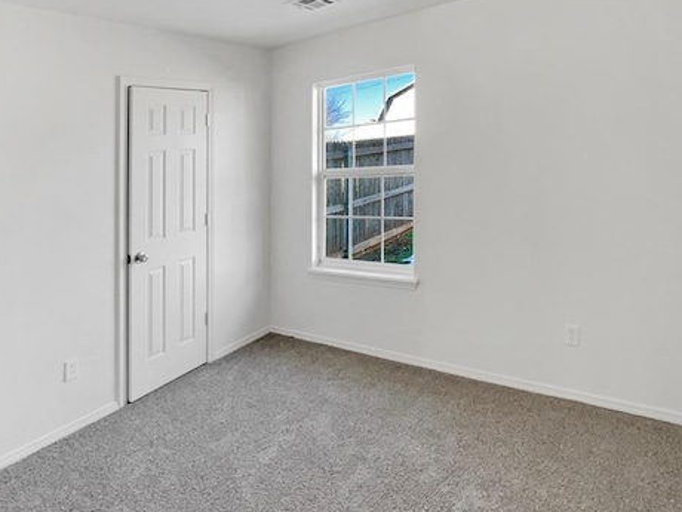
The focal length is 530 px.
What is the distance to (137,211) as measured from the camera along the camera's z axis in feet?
11.2

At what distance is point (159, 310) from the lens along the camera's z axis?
11.8 feet

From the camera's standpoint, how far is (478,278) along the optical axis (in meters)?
3.51

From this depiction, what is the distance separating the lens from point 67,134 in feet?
9.97

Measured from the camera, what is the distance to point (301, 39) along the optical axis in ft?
13.9

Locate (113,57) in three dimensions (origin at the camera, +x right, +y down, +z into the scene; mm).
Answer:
(-1376, -1199, 3291)

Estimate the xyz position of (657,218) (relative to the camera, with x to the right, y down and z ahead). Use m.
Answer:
(1.70, -0.20, 2.82)

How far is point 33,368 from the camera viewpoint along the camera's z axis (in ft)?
9.50

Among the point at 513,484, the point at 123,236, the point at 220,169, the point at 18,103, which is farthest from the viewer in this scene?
the point at 220,169

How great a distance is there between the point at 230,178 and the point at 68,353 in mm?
1770

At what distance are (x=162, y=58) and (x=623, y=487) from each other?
11.8 feet

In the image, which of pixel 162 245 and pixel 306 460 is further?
pixel 162 245

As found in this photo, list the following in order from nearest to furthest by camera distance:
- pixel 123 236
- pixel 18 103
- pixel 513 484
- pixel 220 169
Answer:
pixel 513 484 < pixel 18 103 < pixel 123 236 < pixel 220 169

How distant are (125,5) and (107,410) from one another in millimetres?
2364

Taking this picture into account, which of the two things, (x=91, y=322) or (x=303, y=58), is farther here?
(x=303, y=58)

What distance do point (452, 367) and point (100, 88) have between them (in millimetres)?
2863

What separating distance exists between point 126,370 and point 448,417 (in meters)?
2.02

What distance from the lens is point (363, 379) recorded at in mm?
3612

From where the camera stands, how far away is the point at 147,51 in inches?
138

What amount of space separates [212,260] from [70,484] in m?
1.92

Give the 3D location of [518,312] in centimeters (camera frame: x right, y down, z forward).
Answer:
(113, 36, 335)

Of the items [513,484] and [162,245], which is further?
[162,245]

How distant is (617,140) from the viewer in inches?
115
